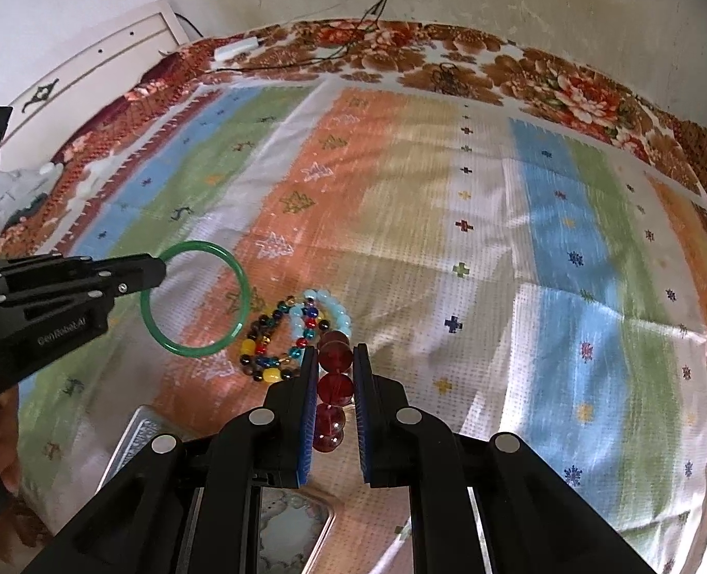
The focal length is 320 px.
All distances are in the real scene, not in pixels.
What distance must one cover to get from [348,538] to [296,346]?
6.21 inches

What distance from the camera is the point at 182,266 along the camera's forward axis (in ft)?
1.01

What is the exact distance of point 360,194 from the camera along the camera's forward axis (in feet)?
1.19

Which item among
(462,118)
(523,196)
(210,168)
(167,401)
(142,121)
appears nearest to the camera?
(167,401)

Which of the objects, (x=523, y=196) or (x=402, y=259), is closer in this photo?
(x=402, y=259)

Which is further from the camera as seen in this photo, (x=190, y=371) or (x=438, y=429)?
(x=190, y=371)

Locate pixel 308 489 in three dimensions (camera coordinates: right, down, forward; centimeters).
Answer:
(-3.1, 14.5, 19.2)

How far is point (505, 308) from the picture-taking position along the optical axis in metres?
0.27

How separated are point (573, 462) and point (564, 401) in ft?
0.18

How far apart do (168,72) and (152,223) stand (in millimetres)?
748

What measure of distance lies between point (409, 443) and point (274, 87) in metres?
0.70

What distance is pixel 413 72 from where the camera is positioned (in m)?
0.58

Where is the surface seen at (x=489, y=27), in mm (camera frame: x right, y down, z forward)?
(380, -698, 585)

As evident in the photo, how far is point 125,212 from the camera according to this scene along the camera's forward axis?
368mm

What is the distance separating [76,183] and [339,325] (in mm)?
631

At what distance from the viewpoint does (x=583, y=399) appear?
21.4cm

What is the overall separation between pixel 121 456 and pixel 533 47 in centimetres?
107.8

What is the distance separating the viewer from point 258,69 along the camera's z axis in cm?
64.4

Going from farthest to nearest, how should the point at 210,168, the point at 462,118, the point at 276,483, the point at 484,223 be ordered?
the point at 462,118
the point at 210,168
the point at 484,223
the point at 276,483

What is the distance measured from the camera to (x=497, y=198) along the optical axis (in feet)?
1.15

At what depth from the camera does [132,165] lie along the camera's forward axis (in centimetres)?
44.2

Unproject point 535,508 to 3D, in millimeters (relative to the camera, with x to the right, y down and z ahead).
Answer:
(38, 46, 46)

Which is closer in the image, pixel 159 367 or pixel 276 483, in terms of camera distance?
pixel 276 483
